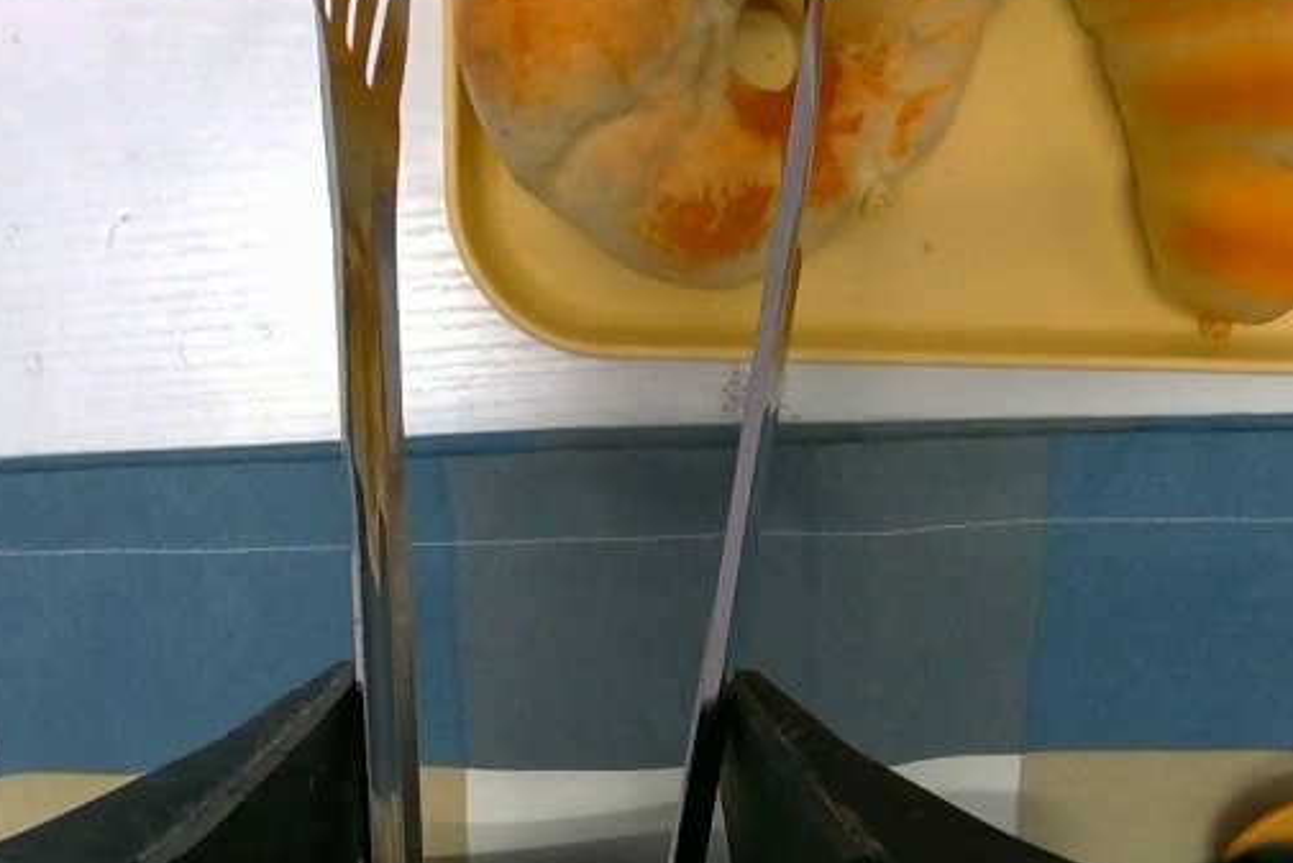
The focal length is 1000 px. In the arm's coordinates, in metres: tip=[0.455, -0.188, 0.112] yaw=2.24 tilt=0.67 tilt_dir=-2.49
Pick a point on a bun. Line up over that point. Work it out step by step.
Bun: pixel (623, 83)
Spot straight below the gripper: (559, 563)
Error right in the image ~ 0.011 m
Error up in the image ~ 0.095 m
Image right, in the arm's axes = (cos(yaw), sin(yaw)) = (cos(2.24), sin(2.24)) = (-0.620, 0.784)
Image up, in the arm's axes = (-sin(yaw), cos(yaw)) = (-0.784, -0.620)
Move = error right * image right + error up * image up = 0.011 * (-0.620, 0.784) + 0.095 * (-0.784, -0.620) = (-0.081, -0.050) m
Target = tip + move = (0.455, -0.188) + (-0.081, -0.050) = (0.374, -0.238) m
Distance to move = sqrt((-0.081)**2 + (-0.050)**2) = 0.095 m
Already lined up (within 0.02 m)? 0.095 >= 0.02, so no
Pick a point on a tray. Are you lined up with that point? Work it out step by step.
Tray: pixel (981, 280)
Spot straight below the gripper: (559, 563)
Error right in the image ~ 0.091 m
Error up in the image ~ 0.064 m
Image right, in the arm's axes = (cos(yaw), sin(yaw)) = (cos(2.24), sin(2.24)) = (-0.620, 0.784)
Image up, in the arm's axes = (-sin(yaw), cos(yaw)) = (-0.784, -0.620)
Move = error right * image right + error up * image up = 0.091 * (-0.620, 0.784) + 0.064 * (-0.784, -0.620) = (-0.107, 0.032) m
Target = tip + move = (0.455, -0.188) + (-0.107, 0.032) = (0.348, -0.156) m
Distance to move = sqrt((-0.107)**2 + 0.032**2) = 0.112 m
Lined up (within 0.02 m)? 0.112 >= 0.02, so no
